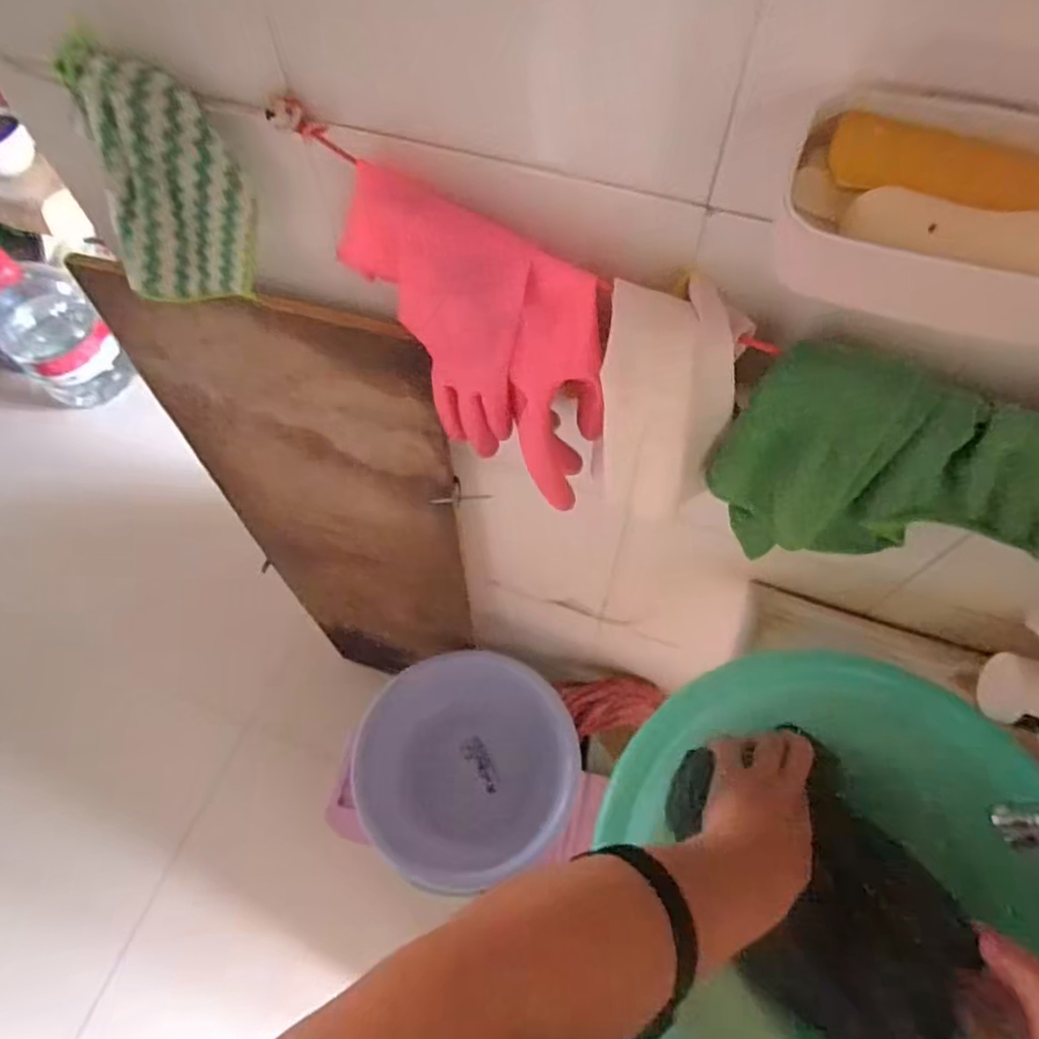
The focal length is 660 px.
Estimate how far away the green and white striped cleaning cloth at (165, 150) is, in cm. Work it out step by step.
Opposite edges: (78, 32), (174, 302)
Real size ≈ 18.6 cm
Size in pixels = √((174 − 78)² + (302 − 32)²) = 287 px
Distance from the camera = focal length × real size / size in pixels = 660 × 18.6 / 287 = 42.8 cm
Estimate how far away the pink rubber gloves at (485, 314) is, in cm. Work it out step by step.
Opposite edges: (358, 163), (568, 509)
Real size ≈ 26.8 cm
Size in pixels = √((568 − 358)² + (509 − 163)²) = 405 px
Distance from the camera = focal length × real size / size in pixels = 660 × 26.8 / 405 = 43.7 cm
